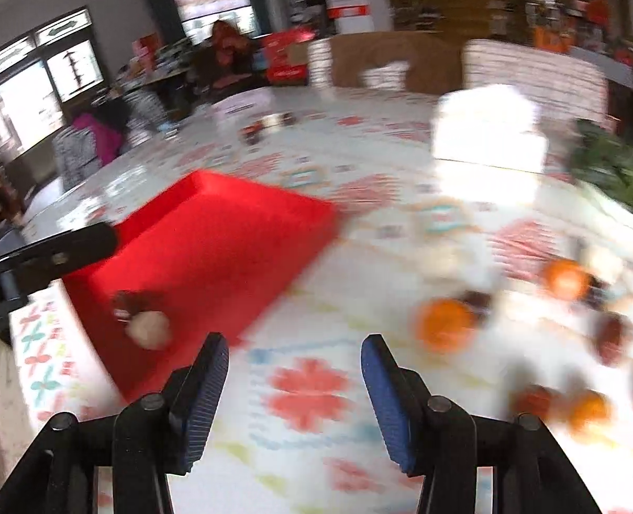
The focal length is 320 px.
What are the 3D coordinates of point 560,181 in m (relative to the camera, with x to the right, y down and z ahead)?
(0.318, -0.096, 0.320)

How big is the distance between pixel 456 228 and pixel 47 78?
5598 millimetres

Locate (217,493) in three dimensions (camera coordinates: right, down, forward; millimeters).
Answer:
(-57, 143, 148)

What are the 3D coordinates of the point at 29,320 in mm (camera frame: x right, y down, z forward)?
(-371, 84, 287)

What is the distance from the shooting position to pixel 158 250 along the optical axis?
13.14 inches

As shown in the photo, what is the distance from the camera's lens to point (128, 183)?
20.92 inches

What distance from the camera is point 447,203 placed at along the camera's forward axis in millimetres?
319

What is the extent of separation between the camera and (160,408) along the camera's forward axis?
2.68 inches

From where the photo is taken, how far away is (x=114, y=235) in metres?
0.140

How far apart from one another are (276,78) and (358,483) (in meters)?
3.053

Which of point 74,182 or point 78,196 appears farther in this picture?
point 74,182

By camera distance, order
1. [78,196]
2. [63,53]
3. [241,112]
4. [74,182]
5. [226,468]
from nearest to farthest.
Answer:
1. [226,468]
2. [78,196]
3. [241,112]
4. [74,182]
5. [63,53]

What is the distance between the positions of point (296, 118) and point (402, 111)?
211 millimetres

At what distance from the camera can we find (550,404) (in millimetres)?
128

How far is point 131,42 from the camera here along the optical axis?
3.755 metres

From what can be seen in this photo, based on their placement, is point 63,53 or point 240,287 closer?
point 240,287

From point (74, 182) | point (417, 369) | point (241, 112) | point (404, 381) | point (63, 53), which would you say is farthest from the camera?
point (63, 53)

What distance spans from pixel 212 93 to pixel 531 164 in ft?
11.298

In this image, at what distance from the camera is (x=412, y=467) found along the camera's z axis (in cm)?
6.2

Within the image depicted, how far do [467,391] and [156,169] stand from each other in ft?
1.983

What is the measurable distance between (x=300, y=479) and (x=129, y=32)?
5.999m

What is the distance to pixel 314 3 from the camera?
88.96 inches

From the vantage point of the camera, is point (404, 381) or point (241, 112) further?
point (241, 112)
